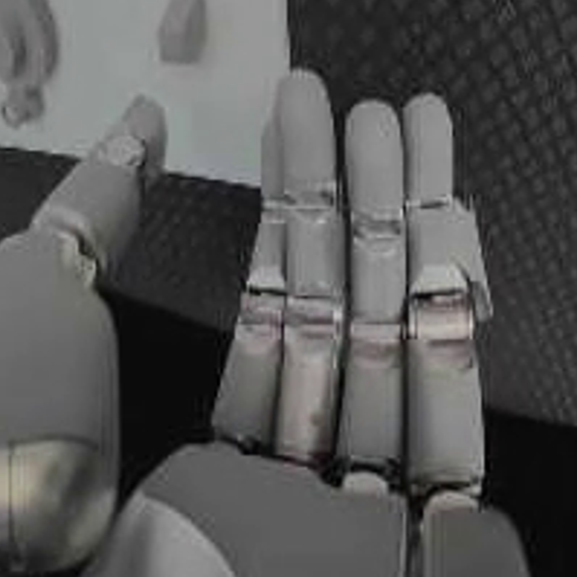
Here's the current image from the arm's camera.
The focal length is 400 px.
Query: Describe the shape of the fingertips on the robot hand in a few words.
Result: Rounded, like smooth domes
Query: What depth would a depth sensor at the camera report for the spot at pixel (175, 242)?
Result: 9.8 inches
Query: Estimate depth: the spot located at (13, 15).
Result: 5.3 inches
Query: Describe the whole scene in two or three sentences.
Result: A grey robotic hand with jointed fingers fills most of the view, with its thumb held out to the left. Behind it are a dark, textured surface and a pale, flat area at the upper left. A couple of blurry grey shapes can be seen on the pale area.
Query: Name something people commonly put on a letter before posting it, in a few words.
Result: A postage stamp
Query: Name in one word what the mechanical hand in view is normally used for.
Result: Grasping
